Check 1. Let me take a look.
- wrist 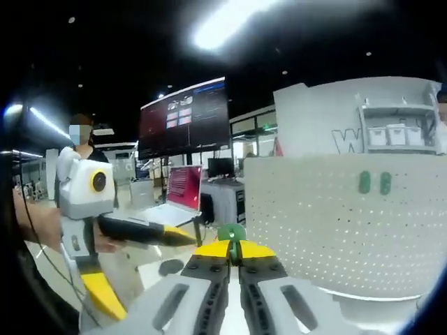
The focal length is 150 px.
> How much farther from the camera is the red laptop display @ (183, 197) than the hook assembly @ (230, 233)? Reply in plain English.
66.9 cm, approximately.
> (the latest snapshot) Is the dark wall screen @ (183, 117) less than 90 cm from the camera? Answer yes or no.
yes
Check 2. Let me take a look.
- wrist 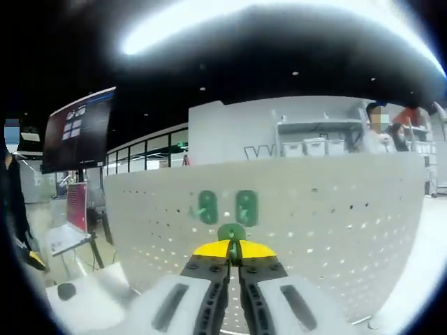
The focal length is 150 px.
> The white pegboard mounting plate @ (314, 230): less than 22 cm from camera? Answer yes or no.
yes
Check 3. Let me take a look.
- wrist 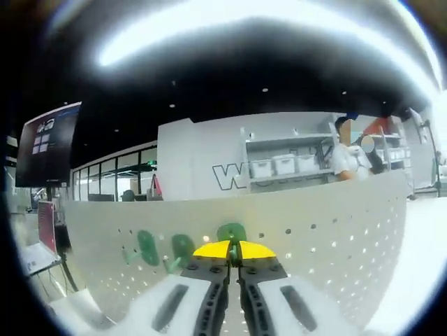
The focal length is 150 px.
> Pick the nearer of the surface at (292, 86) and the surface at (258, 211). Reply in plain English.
The surface at (258, 211) is closer.
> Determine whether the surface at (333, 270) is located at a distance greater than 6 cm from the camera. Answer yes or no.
yes
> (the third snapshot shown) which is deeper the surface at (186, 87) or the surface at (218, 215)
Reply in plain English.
I think the surface at (186, 87).
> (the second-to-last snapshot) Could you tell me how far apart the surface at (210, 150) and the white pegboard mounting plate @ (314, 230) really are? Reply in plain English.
Somewhere around 277.6 cm.
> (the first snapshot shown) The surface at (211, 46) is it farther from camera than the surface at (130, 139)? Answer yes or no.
no
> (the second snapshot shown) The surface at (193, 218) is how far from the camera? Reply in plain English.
About 19.1 cm from the camera.
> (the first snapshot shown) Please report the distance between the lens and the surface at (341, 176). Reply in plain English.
Maybe 24.8 cm.
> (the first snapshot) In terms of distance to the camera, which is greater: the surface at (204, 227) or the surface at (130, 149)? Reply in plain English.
It's the surface at (130, 149).
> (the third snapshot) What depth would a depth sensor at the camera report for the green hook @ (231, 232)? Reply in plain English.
That's 12.7 cm.
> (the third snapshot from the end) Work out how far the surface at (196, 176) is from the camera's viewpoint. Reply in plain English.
74.3 cm or so.
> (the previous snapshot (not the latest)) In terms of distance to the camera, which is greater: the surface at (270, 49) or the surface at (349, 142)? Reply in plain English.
The more distant is the surface at (349, 142).
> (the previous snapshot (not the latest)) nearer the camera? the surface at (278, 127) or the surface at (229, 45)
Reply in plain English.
the surface at (229, 45)
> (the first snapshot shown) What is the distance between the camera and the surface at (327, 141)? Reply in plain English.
227.5 cm or so.
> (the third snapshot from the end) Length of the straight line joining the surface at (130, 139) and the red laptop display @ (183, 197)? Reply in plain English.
That's roughly 554.2 cm.
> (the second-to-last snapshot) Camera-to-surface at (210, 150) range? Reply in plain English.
Approximately 282.9 cm.
